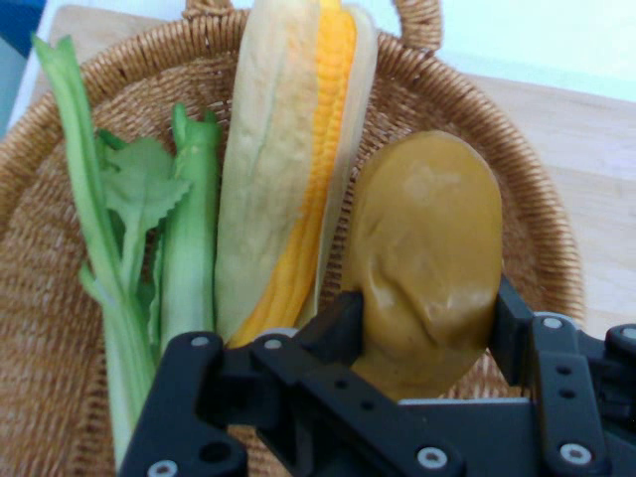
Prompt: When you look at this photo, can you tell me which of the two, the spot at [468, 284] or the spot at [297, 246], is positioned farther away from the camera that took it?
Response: It's the spot at [297, 246].

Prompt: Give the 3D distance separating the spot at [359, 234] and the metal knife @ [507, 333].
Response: I'd need a view that shows the metal knife, and this one doesn't.

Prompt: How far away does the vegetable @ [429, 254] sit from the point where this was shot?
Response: That's 17.1 centimetres.

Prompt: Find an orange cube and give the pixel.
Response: I can't see the orange cube here.

